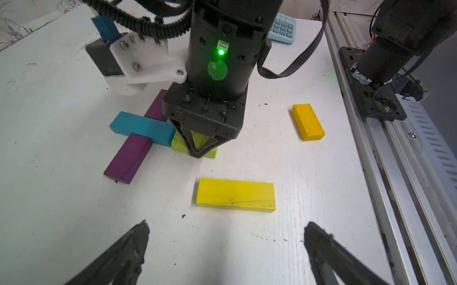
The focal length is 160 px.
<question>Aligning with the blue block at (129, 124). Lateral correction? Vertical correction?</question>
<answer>Left by 13.8 centimeters, up by 0.4 centimeters.</answer>
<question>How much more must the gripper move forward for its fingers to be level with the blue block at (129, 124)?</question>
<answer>Approximately 15.3 centimeters.</answer>
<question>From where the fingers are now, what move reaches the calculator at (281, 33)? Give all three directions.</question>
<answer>Right by 13.4 centimeters, up by 13.0 centimeters, forward by 38.8 centimeters.</answer>
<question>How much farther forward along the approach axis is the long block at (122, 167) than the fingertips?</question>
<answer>Approximately 9.9 centimeters.</answer>
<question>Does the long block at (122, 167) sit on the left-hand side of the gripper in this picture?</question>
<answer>Yes.</answer>
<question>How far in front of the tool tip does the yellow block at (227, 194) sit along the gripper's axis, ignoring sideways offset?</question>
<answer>Approximately 7.7 centimeters.</answer>
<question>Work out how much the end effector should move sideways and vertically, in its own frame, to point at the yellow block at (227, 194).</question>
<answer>Right by 0.2 centimeters, down by 4.8 centimeters.</answer>
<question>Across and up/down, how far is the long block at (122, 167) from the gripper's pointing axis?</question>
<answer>Left by 12.6 centimeters, down by 2.9 centimeters.</answer>
